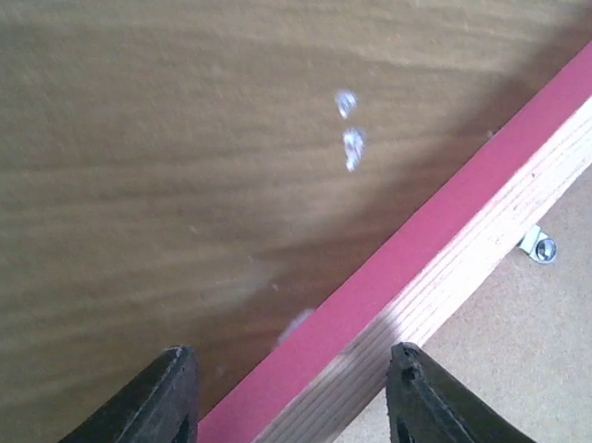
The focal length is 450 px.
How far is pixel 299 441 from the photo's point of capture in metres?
0.093

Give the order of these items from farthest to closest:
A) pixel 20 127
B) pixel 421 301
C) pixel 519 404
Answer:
pixel 519 404 → pixel 421 301 → pixel 20 127

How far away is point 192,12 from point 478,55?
0.248ft

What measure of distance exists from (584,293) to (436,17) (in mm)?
97

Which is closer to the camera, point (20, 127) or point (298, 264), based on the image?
point (20, 127)

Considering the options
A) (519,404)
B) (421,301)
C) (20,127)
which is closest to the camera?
(20,127)

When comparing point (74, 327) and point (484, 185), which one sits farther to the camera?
point (484, 185)

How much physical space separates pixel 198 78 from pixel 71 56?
0.024m

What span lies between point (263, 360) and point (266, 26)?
0.075m

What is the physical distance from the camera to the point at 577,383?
0.148m

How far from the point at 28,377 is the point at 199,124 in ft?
0.199

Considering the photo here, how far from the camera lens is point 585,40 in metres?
0.134

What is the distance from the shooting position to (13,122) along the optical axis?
3.18 inches

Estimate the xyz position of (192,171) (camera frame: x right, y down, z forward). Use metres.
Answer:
(-0.022, -0.011, 0.095)

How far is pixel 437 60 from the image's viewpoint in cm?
11.5

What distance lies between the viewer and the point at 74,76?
8.4cm

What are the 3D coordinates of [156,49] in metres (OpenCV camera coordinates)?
(-0.028, -0.034, 0.089)

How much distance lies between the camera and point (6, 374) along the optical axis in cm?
8.6

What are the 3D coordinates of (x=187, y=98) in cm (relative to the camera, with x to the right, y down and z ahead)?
(-2.2, -2.6, 9.2)

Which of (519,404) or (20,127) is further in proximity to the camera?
(519,404)

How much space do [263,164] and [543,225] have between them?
8.8 cm

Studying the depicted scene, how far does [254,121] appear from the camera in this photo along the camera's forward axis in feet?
0.324

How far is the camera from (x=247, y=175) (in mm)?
99
